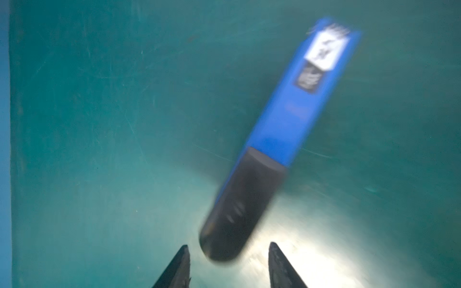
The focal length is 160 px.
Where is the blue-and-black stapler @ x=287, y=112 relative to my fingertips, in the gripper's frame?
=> right 3.7 centimeters, up 6.5 centimeters, forward 3.4 centimeters
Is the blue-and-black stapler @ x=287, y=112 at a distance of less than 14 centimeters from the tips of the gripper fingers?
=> yes
